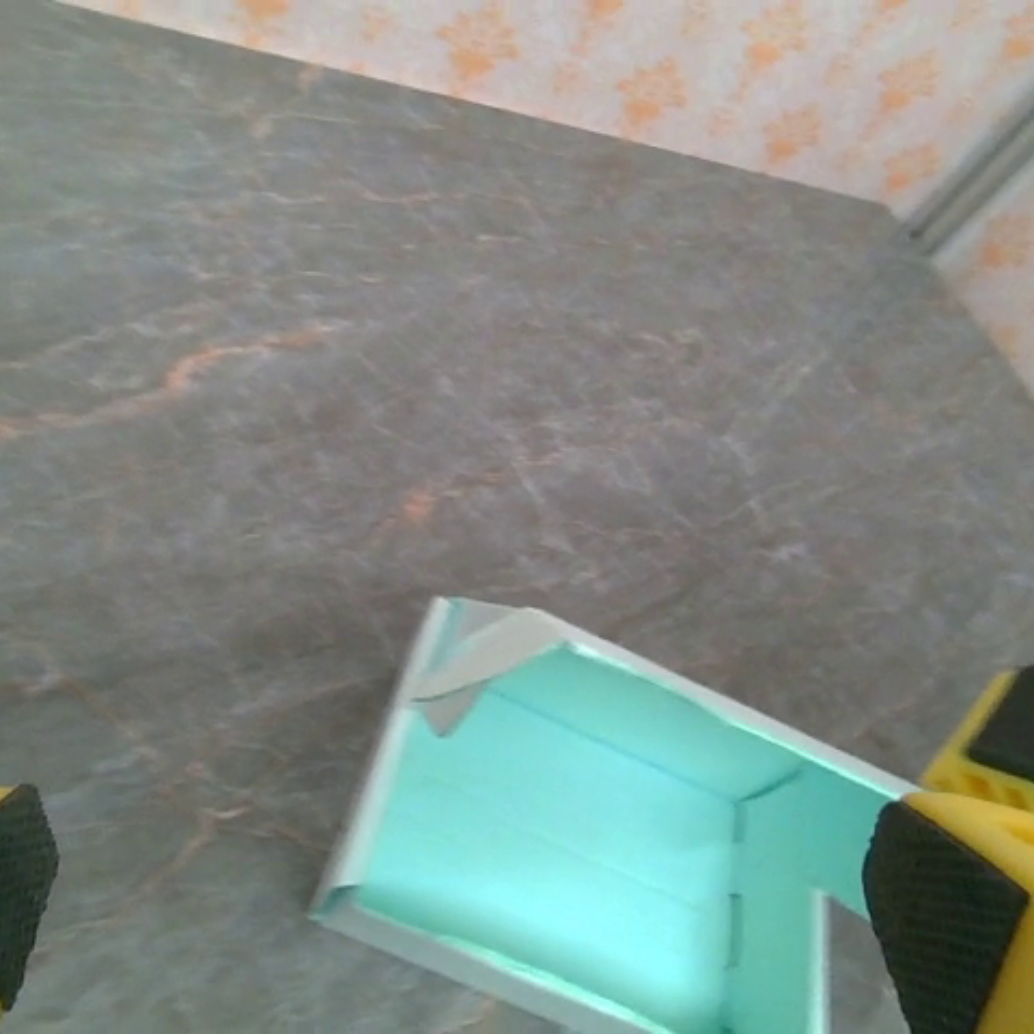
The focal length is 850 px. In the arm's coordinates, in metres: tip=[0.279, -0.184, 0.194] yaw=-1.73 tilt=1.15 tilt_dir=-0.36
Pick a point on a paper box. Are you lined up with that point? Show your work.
Paper box: pixel (587, 839)
Spot straight below the gripper: (199, 1030)
Error right in the picture: about 0.124 m
Error up in the picture: about 0.065 m
Picture right, in the arm's axes = (cos(yaw), sin(yaw)) = (cos(-1.73), sin(-1.73)) = (-0.159, -0.987)
Picture up, in the arm's axes = (-sin(yaw), cos(yaw)) = (0.987, -0.159)
Move = error right * picture right + error up * picture up = 0.124 * (-0.159, -0.987) + 0.065 * (0.987, -0.159) = (0.044, -0.133) m
Target = tip + move = (0.279, -0.184) + (0.044, -0.133) = (0.323, -0.317) m
Distance to move = sqrt(0.044^2 + (-0.133)^2) = 0.140 m
Lined up (within 0.02 m)? 0.140 >= 0.02, so no
